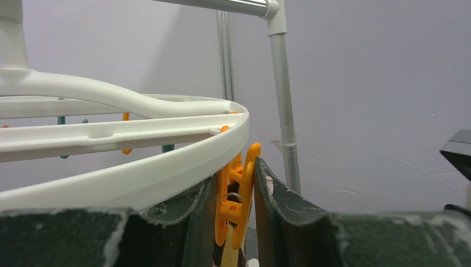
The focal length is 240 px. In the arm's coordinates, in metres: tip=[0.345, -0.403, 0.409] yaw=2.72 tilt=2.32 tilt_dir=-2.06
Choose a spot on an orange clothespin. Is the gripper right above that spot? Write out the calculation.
Orange clothespin: pixel (233, 211)
Spot straight below the gripper: (236, 164)
Error right in the picture ≈ -0.004 m
Error up in the picture ≈ -0.011 m
Picture right, in the arm's axes = (cos(yaw), sin(yaw)) = (cos(2.72), sin(2.72)) = (-0.912, 0.409)
Picture up, in the arm's axes = (-sin(yaw), cos(yaw)) = (-0.409, -0.912)
Move = error right × picture right + error up × picture up = -0.004 × (-0.912, 0.409) + (-0.011) × (-0.409, -0.912) = (0.008, 0.008) m
New position = tip + move = (0.345, -0.403) + (0.008, 0.008) = (0.353, -0.395) m
Distance to move = √(0.008² + 0.008²) = 0.011 m
Lined up (within 0.02 m)? 0.011 < 0.02, so yes
